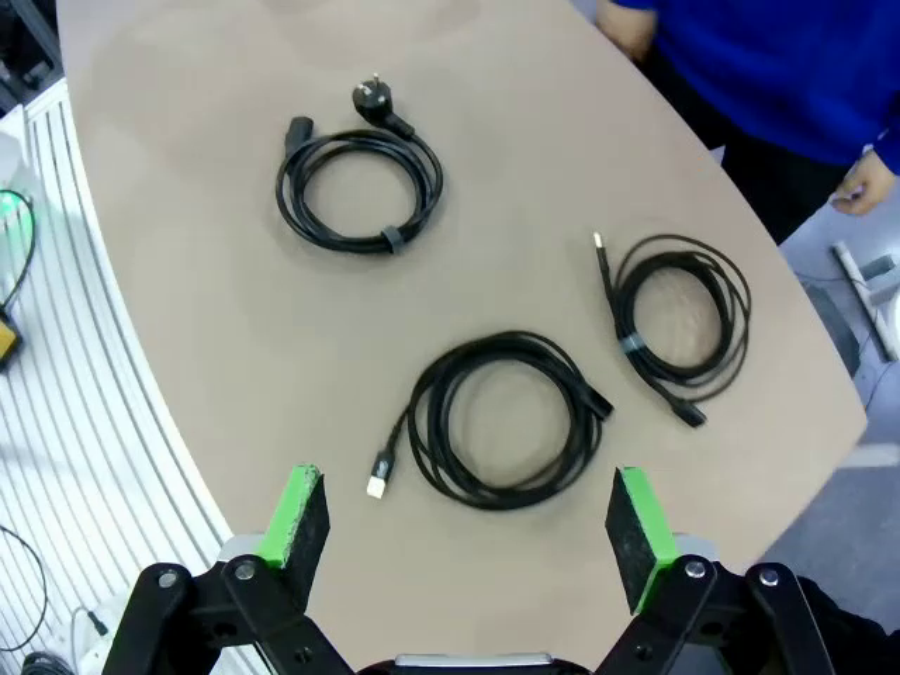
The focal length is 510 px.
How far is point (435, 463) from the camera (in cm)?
38.9
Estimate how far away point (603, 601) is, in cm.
38.4
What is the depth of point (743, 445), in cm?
42.0
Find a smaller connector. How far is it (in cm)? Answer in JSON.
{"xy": [383, 467], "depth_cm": 38.5}
